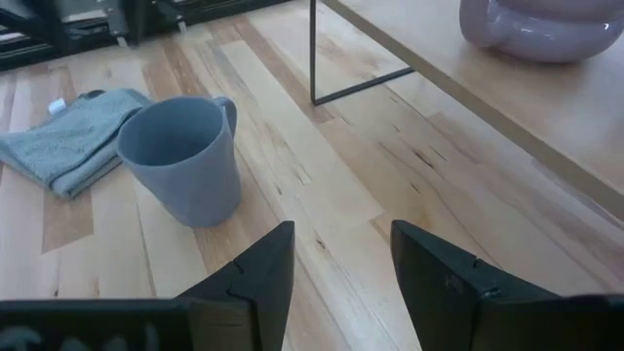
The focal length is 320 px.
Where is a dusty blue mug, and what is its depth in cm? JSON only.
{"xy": [176, 136], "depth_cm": 30.4}
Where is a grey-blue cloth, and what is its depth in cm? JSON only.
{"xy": [63, 154], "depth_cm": 36.0}
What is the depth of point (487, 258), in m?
0.281
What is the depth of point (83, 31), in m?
0.543
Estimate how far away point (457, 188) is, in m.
0.333
